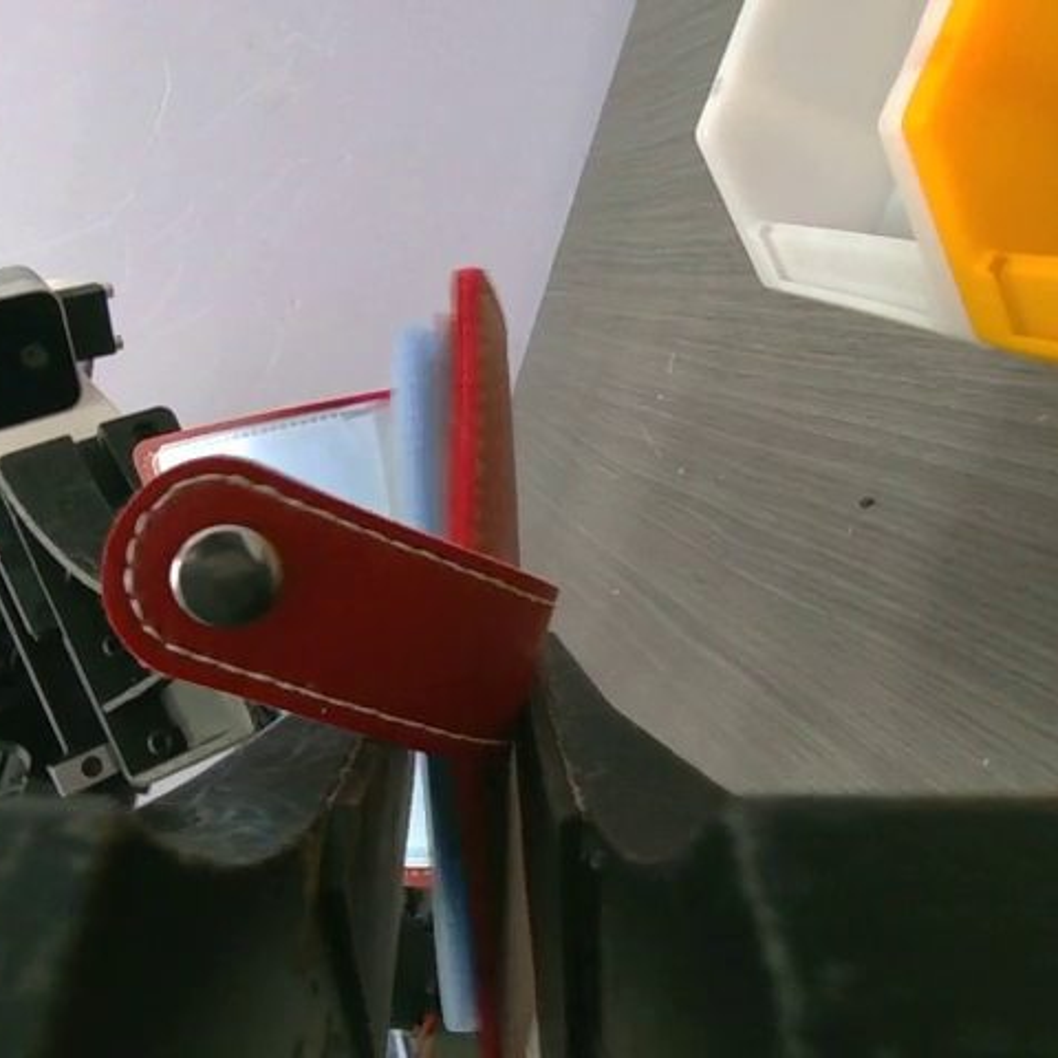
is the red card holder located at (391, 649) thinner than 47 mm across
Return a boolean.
True
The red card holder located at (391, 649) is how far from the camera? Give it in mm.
Approx. 89 mm.
